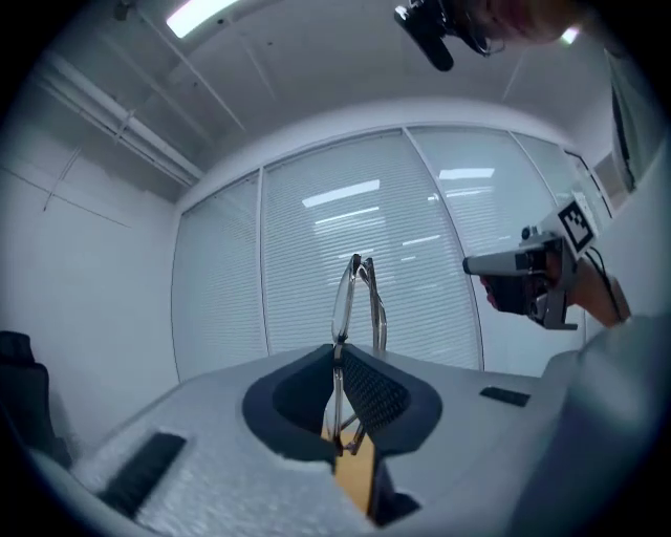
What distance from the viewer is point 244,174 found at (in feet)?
3.57

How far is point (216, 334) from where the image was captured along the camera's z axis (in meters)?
0.87

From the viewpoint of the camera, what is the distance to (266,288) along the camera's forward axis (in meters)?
0.86

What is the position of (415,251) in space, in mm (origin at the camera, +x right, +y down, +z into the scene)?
(398, -77, 739)

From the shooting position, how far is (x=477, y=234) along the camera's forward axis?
0.67 meters

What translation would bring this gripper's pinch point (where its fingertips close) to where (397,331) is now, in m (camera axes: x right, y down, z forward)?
(0.282, 0.253, 0.571)

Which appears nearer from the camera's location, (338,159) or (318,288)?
(318,288)

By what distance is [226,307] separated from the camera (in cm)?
88.7

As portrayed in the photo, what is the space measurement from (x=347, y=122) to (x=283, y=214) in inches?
36.44

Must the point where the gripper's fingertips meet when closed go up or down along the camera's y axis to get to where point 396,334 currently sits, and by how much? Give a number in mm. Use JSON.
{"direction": "down", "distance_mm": 263}

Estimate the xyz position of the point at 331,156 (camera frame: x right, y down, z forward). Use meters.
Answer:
(-0.028, -0.768, 0.974)

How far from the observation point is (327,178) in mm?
936

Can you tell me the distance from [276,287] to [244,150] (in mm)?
1397

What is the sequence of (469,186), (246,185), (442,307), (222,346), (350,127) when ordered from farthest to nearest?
1. (246,185)
2. (350,127)
3. (222,346)
4. (469,186)
5. (442,307)

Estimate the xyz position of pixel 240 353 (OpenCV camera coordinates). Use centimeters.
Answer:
(-57.8, 53.1, 80.3)

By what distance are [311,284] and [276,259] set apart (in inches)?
10.60

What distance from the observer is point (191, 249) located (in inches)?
43.03

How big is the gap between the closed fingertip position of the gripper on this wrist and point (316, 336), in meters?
0.71

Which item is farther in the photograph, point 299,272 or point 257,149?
point 257,149

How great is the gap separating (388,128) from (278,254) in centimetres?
118.6

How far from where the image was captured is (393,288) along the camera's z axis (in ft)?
2.38

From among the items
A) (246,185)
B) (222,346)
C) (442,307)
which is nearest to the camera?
(442,307)

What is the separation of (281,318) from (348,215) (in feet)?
2.20

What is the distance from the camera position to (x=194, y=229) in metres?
1.14

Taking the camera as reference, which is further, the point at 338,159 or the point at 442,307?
the point at 338,159

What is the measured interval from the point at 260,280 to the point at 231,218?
59.9 cm

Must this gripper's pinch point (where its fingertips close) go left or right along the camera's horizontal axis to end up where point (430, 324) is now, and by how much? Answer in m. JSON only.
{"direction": "right", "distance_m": 0.436}
